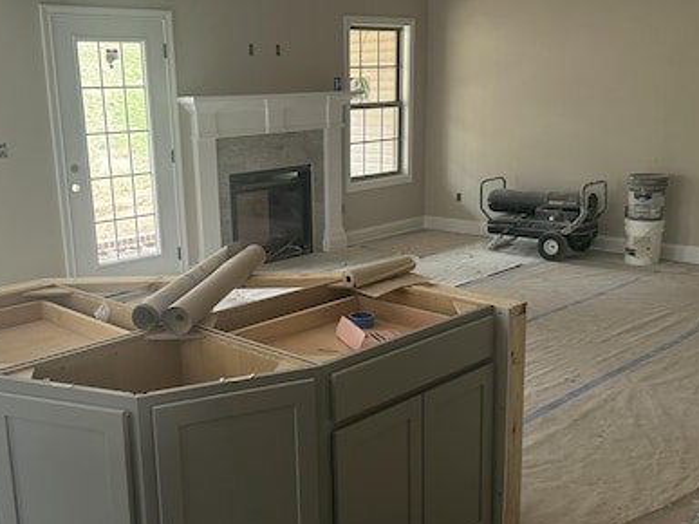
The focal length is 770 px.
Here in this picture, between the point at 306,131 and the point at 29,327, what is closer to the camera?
the point at 29,327

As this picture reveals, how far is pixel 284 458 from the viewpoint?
196 cm

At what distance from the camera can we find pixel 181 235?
21.5 feet

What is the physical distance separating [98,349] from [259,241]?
5077 millimetres

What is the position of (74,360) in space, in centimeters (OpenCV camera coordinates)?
(-79, 28, 216)

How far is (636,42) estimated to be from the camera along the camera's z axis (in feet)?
23.8

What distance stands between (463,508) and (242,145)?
4.91 m

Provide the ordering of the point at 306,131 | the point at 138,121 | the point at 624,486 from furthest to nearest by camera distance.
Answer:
1. the point at 306,131
2. the point at 138,121
3. the point at 624,486

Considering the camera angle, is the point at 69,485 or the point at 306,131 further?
the point at 306,131

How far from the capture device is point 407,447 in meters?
2.27

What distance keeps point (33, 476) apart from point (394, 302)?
54.8 inches

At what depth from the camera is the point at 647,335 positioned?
523cm

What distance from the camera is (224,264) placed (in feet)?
8.73

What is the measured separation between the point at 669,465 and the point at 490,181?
17.1ft

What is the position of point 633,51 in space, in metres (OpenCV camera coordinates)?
(2.60, -1.94, 7.27)

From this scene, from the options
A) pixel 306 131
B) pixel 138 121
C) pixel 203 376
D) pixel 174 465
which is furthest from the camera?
pixel 306 131

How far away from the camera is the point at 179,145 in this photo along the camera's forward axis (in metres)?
6.39

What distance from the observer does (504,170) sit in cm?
831

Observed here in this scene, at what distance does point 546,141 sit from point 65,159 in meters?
4.74

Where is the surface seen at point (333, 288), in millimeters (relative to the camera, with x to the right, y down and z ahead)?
(-64, 99, 2889)

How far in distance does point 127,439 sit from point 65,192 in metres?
4.32

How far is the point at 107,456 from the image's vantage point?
182 centimetres
